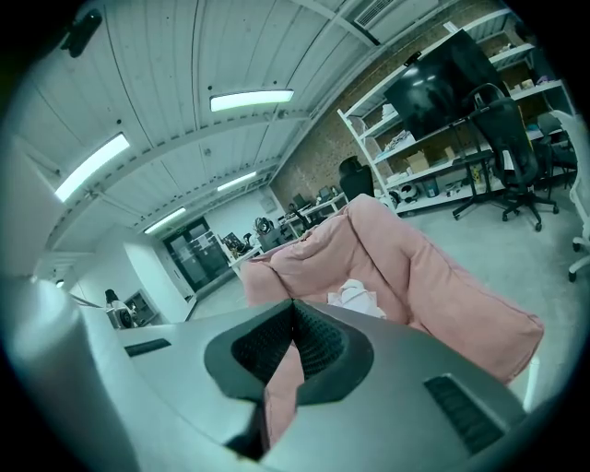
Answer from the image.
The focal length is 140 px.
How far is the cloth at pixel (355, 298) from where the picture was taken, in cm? I'd estimate 39.0 cm.
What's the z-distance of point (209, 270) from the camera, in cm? About 481.4 cm.
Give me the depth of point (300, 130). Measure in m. 3.139 m or so.
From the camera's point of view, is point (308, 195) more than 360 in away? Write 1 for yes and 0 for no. 0
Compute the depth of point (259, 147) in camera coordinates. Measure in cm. Maybe 331.3 cm.
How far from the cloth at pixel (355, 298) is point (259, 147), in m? They're about 4.015 m apart.
